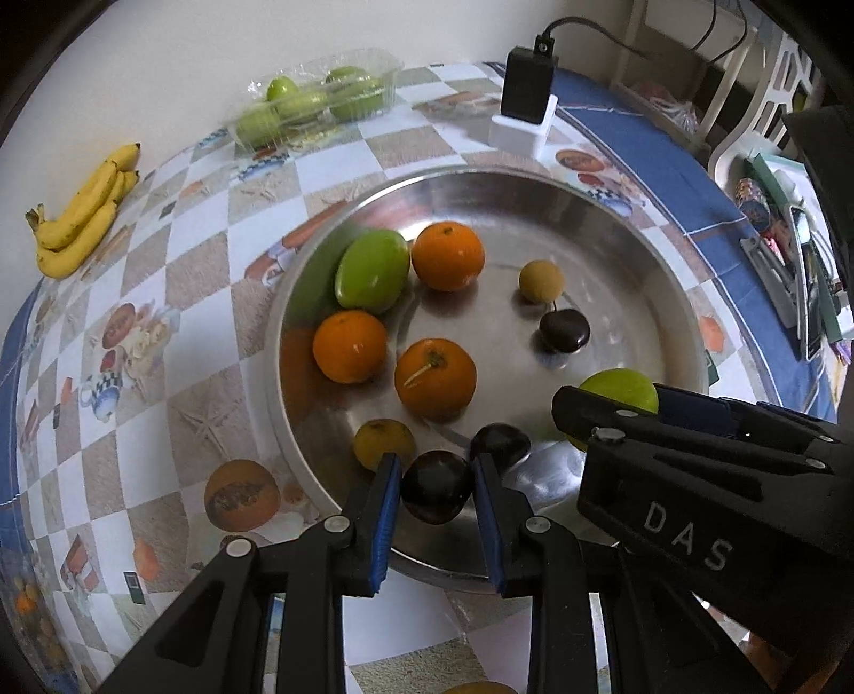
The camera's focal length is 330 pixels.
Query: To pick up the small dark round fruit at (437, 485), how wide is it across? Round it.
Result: ~2 centimeters
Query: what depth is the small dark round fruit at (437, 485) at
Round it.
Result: ~11 centimeters
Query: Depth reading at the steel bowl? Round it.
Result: ~17 centimeters
